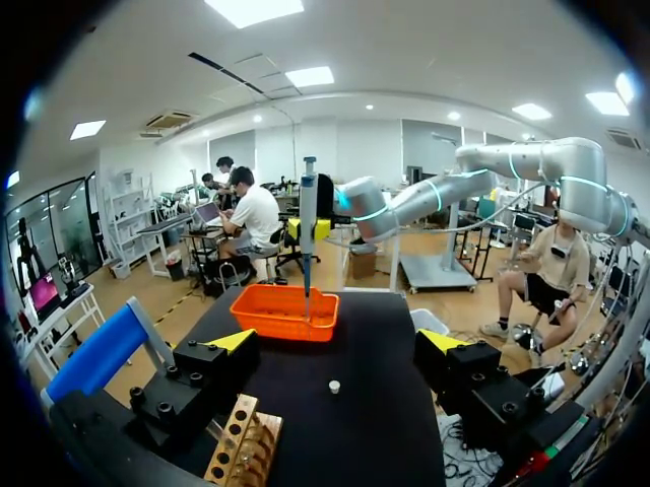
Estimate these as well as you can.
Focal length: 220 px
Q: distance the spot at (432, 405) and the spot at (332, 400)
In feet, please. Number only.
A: 0.7
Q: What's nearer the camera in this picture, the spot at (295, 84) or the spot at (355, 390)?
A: spot at (355, 390)
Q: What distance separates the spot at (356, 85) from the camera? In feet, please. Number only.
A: 8.8
